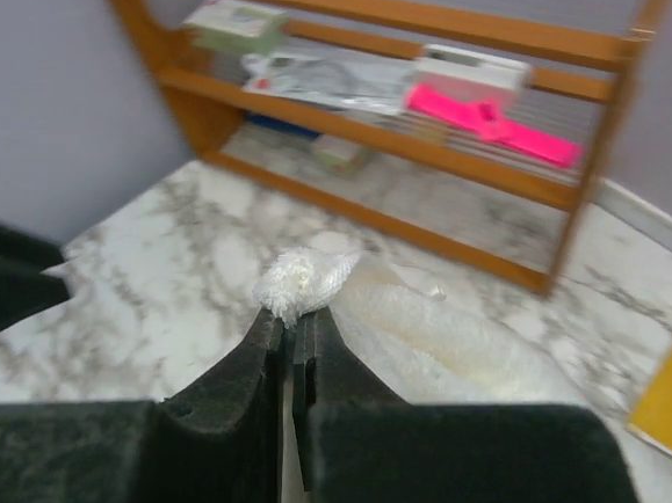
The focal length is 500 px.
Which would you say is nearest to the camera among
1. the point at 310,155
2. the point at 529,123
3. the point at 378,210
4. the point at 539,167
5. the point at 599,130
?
the point at 599,130

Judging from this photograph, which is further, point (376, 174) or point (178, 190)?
point (178, 190)

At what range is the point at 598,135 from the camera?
32.5cm

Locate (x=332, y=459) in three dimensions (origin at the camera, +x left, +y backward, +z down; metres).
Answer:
(0.000, -0.032, 0.013)

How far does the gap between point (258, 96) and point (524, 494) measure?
1.748 feet

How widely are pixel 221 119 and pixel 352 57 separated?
0.795ft

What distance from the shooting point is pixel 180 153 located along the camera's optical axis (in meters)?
0.760

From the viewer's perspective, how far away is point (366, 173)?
0.651 meters

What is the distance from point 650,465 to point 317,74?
474mm

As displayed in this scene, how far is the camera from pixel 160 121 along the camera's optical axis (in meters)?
0.706

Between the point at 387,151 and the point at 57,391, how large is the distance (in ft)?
1.491

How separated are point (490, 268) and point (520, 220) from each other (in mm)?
84

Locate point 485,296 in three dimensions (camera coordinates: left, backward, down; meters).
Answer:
(-0.157, -0.533, 0.047)

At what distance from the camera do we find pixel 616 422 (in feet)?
1.470

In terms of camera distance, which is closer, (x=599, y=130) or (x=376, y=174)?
(x=599, y=130)

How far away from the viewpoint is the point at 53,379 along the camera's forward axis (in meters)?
0.570

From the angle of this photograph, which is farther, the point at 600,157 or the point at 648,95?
the point at 648,95

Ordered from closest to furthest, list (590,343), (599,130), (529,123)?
(599,130)
(529,123)
(590,343)

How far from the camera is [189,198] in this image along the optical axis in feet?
2.249

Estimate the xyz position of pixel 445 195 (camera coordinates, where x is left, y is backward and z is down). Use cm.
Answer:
(-13.1, -61.1, -6.8)

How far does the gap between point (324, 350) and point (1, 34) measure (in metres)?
0.604

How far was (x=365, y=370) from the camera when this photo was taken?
0.092 m

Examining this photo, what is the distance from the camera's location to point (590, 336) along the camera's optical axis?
49.2cm
